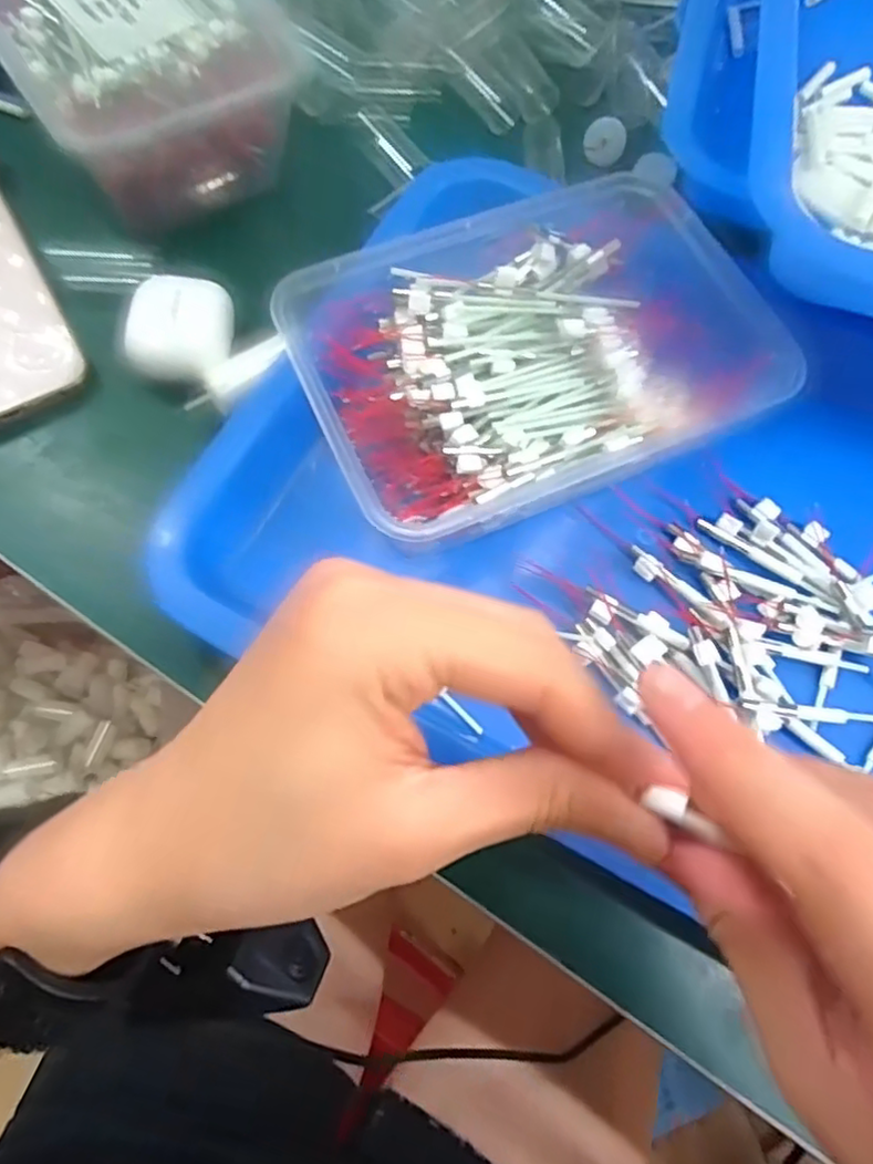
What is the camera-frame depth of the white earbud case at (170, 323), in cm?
30.9
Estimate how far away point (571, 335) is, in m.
0.24
